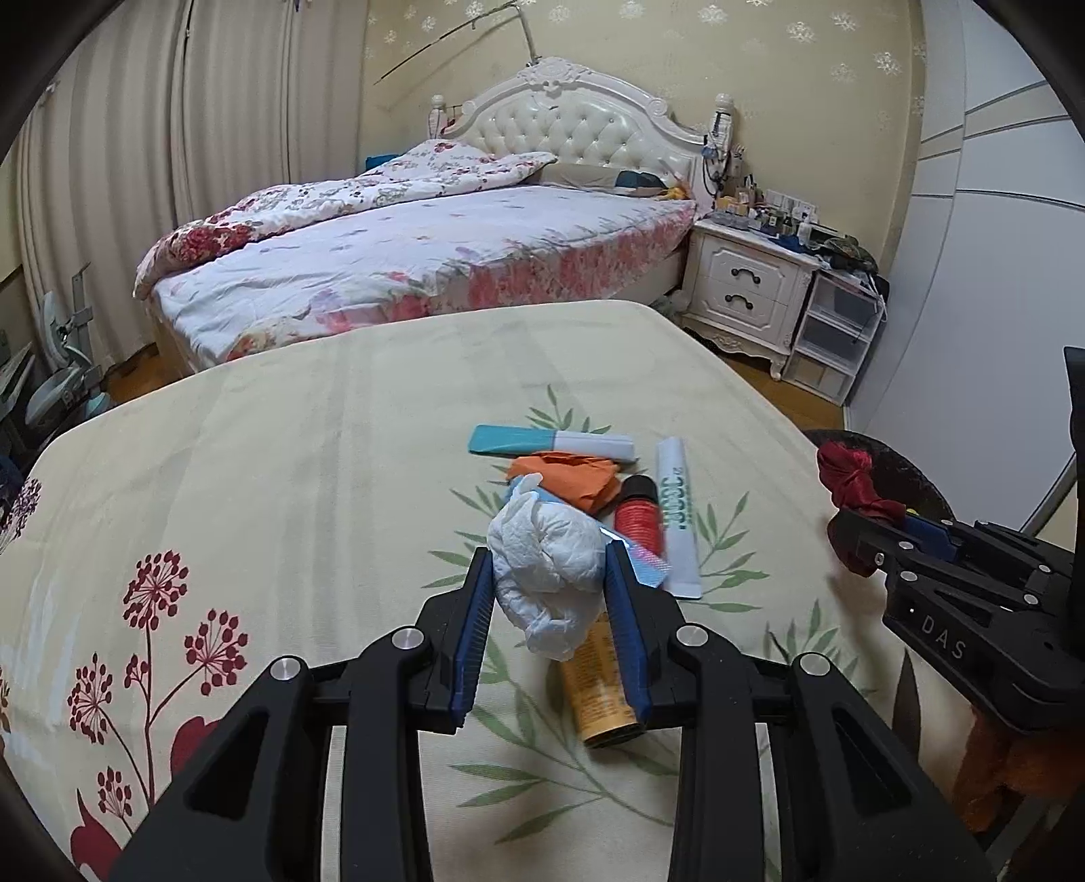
The real width of the white tissue is roughly 4.0 centimeters.
Looking at the white tissue and the cream floral cloth located at (284, 501), the camera sits closer to the white tissue.
